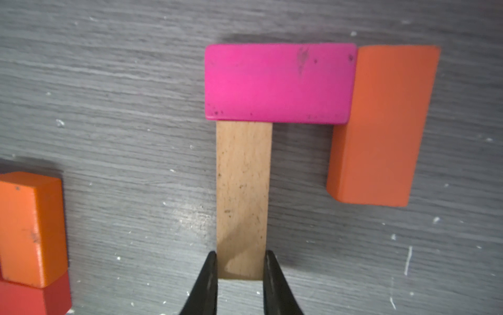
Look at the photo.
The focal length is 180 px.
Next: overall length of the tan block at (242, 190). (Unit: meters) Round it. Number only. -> 0.07
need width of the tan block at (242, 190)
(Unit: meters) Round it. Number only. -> 0.02
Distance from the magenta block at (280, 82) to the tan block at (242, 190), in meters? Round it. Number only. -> 0.04
